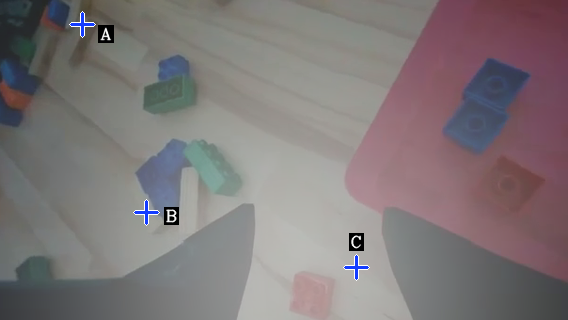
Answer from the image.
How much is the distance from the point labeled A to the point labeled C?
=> 54.5 centimeters
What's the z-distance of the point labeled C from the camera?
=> 26.3 centimeters
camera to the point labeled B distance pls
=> 35.7 centimeters
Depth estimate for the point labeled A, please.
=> 49.4 centimeters
